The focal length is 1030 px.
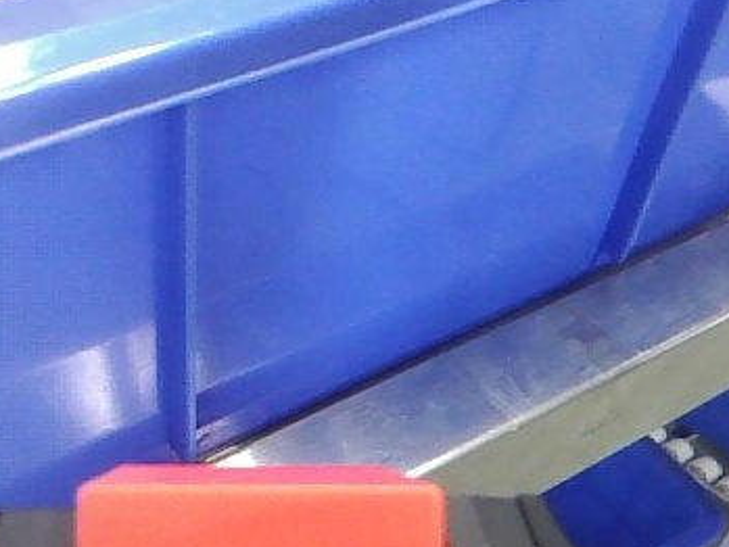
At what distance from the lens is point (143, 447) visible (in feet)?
1.009

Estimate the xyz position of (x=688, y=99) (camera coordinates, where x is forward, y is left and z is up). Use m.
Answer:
(0.354, -0.105, 0.057)

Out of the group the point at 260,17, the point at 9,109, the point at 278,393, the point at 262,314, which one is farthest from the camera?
the point at 278,393

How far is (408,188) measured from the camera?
0.306m

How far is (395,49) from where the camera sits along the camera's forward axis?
0.870 ft

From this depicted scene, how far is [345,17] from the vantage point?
0.240 m

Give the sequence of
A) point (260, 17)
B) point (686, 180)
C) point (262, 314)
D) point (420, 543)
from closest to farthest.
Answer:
point (420, 543) < point (260, 17) < point (262, 314) < point (686, 180)

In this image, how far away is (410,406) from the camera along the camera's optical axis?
340mm

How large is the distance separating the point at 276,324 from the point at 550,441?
108 mm

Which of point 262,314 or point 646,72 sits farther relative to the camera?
point 646,72

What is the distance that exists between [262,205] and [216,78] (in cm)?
5.1

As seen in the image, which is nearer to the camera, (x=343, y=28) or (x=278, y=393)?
(x=343, y=28)

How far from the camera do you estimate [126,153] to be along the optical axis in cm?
23.1

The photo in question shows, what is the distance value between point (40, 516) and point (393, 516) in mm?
39

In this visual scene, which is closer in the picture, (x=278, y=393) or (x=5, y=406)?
(x=5, y=406)

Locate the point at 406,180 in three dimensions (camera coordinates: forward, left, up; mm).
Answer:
(303, -12, 27)

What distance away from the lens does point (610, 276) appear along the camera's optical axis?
392 millimetres

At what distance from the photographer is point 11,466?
274mm

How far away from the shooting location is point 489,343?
365 mm

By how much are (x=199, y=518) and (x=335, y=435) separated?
239 millimetres

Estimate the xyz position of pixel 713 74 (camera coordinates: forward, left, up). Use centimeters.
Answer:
(36.6, -11.6, 6.7)

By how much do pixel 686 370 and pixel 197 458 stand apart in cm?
18.1

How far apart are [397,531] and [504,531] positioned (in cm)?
1.7
